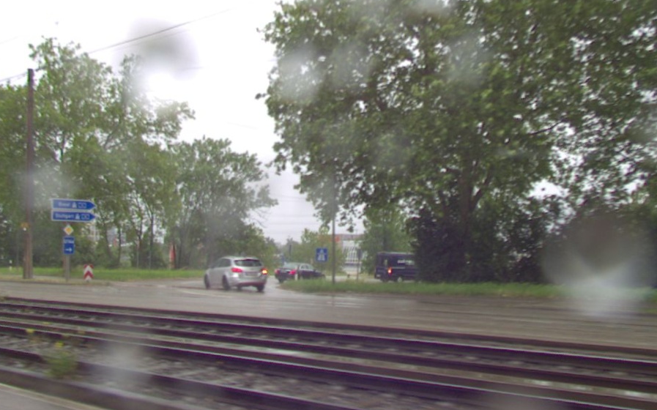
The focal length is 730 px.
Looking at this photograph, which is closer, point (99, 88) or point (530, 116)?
point (530, 116)

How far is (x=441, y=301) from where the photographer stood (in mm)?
25448

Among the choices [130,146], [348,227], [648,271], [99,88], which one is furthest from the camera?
[99,88]

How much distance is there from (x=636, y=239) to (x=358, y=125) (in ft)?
39.2

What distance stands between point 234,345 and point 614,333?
25.2ft

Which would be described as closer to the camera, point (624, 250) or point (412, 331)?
point (412, 331)

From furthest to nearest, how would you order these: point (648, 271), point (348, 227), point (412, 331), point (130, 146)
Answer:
point (130, 146) > point (348, 227) > point (648, 271) > point (412, 331)

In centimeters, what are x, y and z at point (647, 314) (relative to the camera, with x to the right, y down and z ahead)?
(846, 284, 1974)

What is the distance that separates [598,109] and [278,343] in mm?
19896

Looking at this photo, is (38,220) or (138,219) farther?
(138,219)

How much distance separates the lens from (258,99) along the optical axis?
33814 millimetres

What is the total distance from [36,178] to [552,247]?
101 feet

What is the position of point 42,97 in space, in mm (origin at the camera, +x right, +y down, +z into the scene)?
(-17612, -6446, 44357)

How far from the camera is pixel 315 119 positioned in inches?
1343

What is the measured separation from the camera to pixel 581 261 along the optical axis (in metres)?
29.6

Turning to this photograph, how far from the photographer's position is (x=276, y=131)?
113 ft

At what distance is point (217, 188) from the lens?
252 feet

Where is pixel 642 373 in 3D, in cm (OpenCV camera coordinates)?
(378, 197, 893)

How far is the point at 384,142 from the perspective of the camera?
27731mm

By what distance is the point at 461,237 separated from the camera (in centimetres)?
3495

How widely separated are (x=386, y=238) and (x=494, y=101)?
5199 centimetres

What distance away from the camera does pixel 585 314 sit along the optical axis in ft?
67.9

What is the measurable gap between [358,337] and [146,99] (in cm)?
4153
